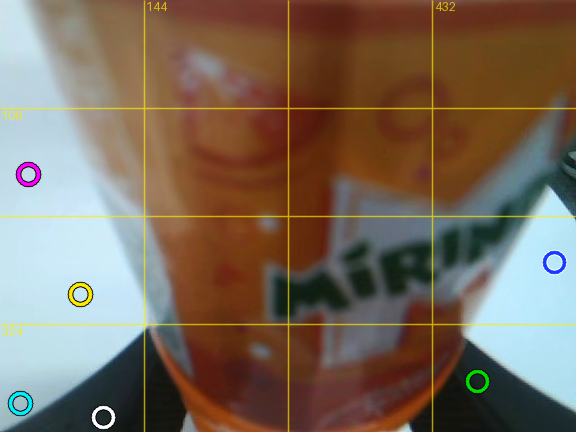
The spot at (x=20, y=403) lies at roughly 5.6 in from the camera.
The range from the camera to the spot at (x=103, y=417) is 2.7 in.
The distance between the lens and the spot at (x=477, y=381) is 3.1 in.
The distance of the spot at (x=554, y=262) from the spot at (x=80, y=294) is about 8.5 in.
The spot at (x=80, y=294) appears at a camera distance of 6.7 in.
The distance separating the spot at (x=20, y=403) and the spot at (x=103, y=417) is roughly 3.9 in.
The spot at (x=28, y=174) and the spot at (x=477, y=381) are 7.9 in apart.
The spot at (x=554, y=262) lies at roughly 8.6 in from the camera.
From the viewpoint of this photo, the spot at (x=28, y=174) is 7.9 in away.
